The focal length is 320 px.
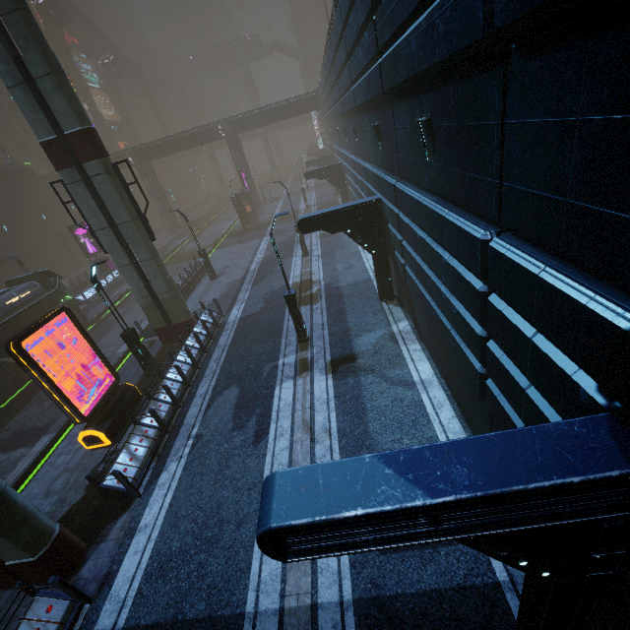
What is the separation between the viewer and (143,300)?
16.0 meters

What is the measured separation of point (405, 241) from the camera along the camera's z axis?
420 inches

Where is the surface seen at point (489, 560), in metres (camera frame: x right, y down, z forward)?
(3.44, 4.83, 6.20)

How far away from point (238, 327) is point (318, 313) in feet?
14.7

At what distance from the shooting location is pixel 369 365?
1188 centimetres

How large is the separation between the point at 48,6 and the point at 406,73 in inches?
3127

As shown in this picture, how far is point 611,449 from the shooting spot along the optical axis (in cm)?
275

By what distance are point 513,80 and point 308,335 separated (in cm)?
1155

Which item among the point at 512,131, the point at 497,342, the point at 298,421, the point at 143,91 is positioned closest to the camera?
the point at 512,131

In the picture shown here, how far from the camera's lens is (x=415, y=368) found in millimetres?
11133

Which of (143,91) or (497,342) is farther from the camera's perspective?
(143,91)

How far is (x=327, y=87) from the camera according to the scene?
26125mm

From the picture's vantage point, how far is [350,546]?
3133mm

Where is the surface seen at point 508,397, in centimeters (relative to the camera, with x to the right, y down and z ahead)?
(323, 137, 526)

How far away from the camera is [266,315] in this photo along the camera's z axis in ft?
57.4

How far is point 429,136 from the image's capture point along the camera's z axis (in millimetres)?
6605

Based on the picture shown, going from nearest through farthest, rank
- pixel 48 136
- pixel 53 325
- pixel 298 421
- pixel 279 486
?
pixel 279 486, pixel 298 421, pixel 48 136, pixel 53 325

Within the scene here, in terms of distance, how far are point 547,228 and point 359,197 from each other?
18297 mm

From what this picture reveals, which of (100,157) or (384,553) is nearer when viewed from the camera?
(384,553)

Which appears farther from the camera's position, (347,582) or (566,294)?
(347,582)

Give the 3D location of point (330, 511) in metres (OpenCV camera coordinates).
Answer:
(0.14, 1.81, 2.90)

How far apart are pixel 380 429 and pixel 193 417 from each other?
23.0ft

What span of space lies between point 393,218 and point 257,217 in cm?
3408
